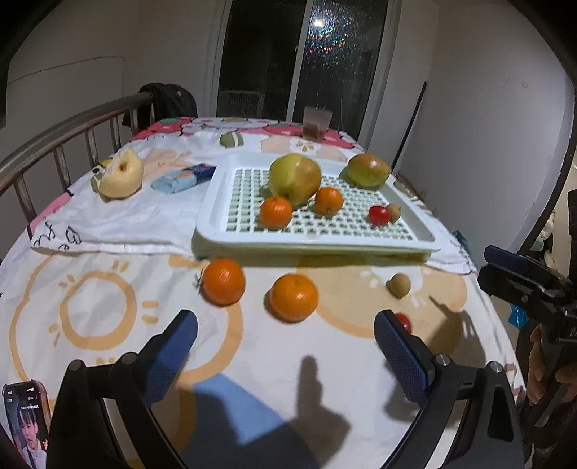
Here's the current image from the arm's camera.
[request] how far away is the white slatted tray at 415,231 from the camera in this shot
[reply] ~29.9 centimeters
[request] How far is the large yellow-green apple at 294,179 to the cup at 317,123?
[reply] ~43.4 centimeters
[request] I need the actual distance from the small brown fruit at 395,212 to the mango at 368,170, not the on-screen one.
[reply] ~9.7 centimeters
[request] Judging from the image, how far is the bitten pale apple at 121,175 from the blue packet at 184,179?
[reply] ~10.4 centimeters
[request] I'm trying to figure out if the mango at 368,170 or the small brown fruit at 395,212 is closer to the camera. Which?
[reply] the small brown fruit
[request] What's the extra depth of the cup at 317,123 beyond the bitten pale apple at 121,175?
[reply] ~32.7 centimeters
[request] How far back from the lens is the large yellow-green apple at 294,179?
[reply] ~26.2 centimeters
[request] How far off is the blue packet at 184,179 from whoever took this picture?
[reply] ~30.4 centimeters
